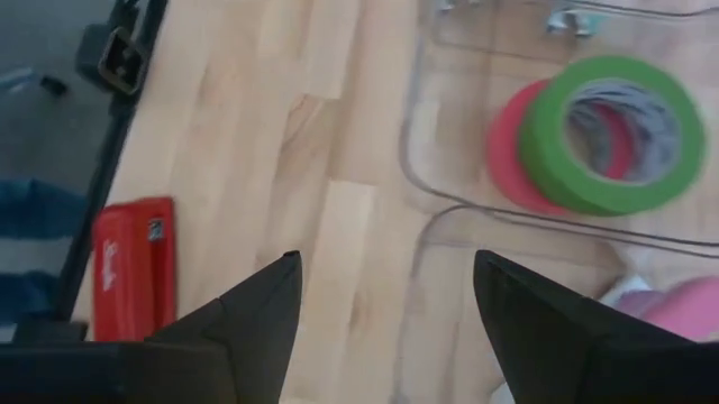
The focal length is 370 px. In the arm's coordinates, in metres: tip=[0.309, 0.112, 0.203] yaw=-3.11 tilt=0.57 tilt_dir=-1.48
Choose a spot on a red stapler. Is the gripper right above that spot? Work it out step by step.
Red stapler: pixel (133, 231)
Where the gripper would land: (378, 277)
Error right in the image: about -0.186 m
Error up in the image: about 0.032 m
Image right, in the arm's axes = (cos(yaw), sin(yaw)) = (cos(-3.11), sin(-3.11)) = (-1.000, -0.032)
Image up, in the arm's axes = (-sin(yaw), cos(yaw)) = (0.032, -1.000)
Move = error right * image right + error up * image up = -0.186 * (-1.000, -0.032) + 0.032 * (0.032, -1.000) = (0.187, -0.026) m
Target = tip + move = (0.309, 0.112) + (0.187, -0.026) = (0.496, 0.086) m
Distance to move = sqrt(0.187^2 + (-0.026)^2) = 0.189 m
Lined up (within 0.02 m)? 0.189 >= 0.02, so no
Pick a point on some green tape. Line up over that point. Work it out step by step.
Green tape: pixel (590, 194)
Where the gripper would land: (378, 277)
Error right in the image: about 0.147 m
Error up in the image: about 0.056 m
Image right, in the arm's axes = (cos(yaw), sin(yaw)) = (cos(-3.11), sin(-3.11)) = (-1.000, -0.032)
Image up, in the arm's axes = (-sin(yaw), cos(yaw)) = (0.032, -1.000)
Move = error right * image right + error up * image up = 0.147 * (-1.000, -0.032) + 0.056 * (0.032, -1.000) = (-0.145, -0.061) m
Target = tip + move = (0.309, 0.112) + (-0.145, -0.061) = (0.164, 0.051) m
Distance to move = sqrt((-0.145)^2 + (-0.061)^2) = 0.157 m
Already lined up (within 0.02 m)? 0.157 >= 0.02, so no
